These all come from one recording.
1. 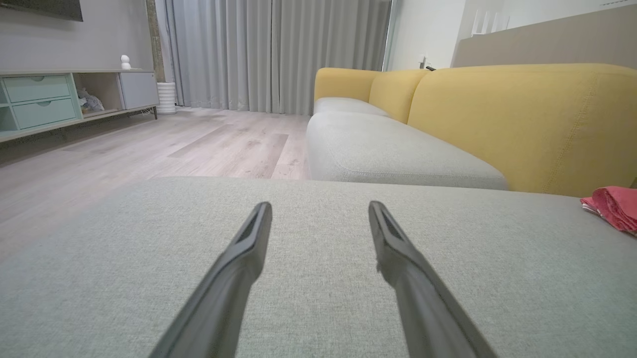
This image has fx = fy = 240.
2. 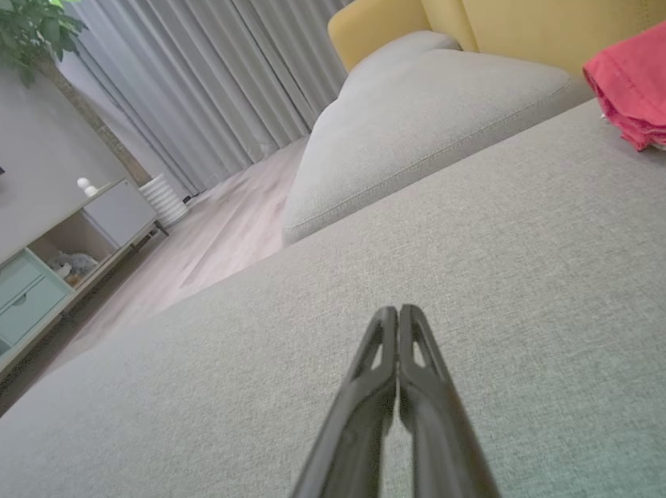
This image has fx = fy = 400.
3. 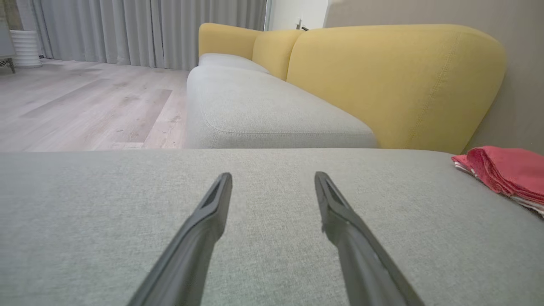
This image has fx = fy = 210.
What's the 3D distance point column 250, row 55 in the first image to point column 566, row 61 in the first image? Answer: 3.33 meters.
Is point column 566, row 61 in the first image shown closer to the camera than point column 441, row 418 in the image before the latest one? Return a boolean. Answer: False
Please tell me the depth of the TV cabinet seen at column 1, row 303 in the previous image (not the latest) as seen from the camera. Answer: 1.95 meters.
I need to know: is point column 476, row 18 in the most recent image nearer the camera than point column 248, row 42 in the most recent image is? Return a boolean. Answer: True
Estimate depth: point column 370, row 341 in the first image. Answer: 0.18 meters.
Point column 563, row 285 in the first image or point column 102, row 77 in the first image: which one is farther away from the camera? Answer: Point column 102, row 77 in the first image.
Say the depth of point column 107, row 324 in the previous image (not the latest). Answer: 2.06 meters.
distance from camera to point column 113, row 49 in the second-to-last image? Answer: 3.61 meters.
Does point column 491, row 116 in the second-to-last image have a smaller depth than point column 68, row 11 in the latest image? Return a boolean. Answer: True
